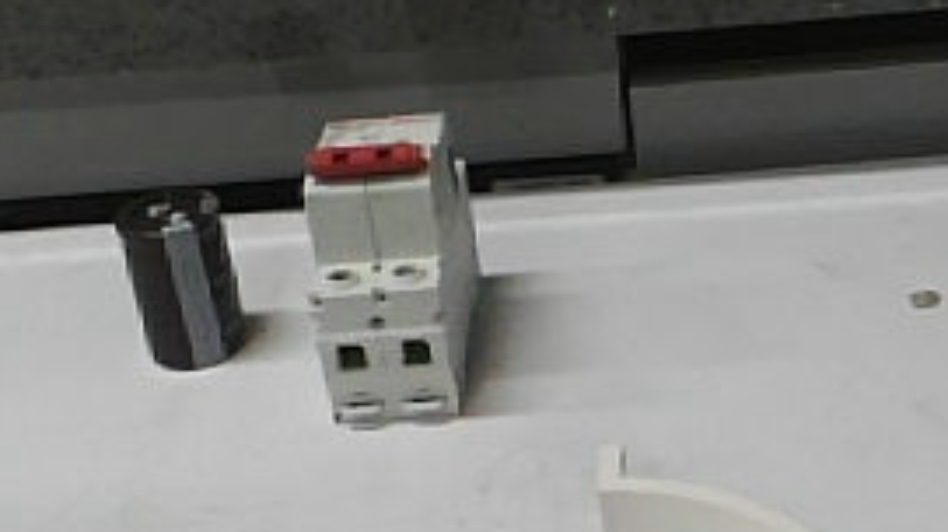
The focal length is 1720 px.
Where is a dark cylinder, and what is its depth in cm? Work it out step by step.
Location: (169, 232)
Opposite edges: (162, 192), (201, 366)
Apparent size = sqrt((201 - 162)^2 + (366 - 192)^2) = 178 px
True size: about 5.2 cm
Depth = focal length * true size / apparent size = 1720 * 5.2 / 178 = 50.2 cm
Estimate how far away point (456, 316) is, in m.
0.471
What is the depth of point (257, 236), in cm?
57.4
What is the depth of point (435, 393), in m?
0.462
